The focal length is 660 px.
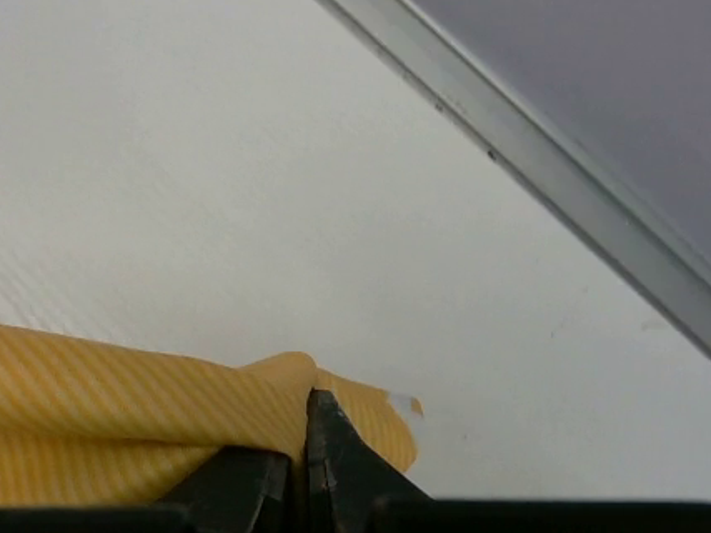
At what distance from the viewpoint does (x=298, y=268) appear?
0.271 metres

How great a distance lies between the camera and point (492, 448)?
27.5 cm

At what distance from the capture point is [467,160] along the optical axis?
31.5cm

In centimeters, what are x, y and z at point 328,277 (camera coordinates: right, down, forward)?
(-1.1, 0.5, 27.4)

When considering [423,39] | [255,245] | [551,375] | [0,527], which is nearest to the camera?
[0,527]

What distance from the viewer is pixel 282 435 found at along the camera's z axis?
10.7 cm

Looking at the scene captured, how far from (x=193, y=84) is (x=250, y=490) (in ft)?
0.765

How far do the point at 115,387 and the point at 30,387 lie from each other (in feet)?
0.057

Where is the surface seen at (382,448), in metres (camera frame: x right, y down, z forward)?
(0.010, 0.069, 0.247)

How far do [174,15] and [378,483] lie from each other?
260 millimetres

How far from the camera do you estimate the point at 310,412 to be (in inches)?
4.79

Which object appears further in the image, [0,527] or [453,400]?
[453,400]

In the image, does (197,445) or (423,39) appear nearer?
(197,445)

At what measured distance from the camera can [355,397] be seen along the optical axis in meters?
0.255

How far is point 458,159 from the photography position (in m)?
0.314

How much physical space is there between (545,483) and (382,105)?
182 millimetres

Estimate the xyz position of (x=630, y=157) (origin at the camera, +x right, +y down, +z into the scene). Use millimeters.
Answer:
(126, -50, 317)

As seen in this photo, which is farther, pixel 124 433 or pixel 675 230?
pixel 675 230

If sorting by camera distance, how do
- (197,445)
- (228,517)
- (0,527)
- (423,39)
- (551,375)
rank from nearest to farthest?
(0,527), (228,517), (197,445), (551,375), (423,39)

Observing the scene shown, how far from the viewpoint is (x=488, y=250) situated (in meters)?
0.304

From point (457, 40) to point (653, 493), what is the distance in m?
0.228

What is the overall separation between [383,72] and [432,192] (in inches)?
2.46

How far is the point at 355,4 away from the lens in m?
0.322
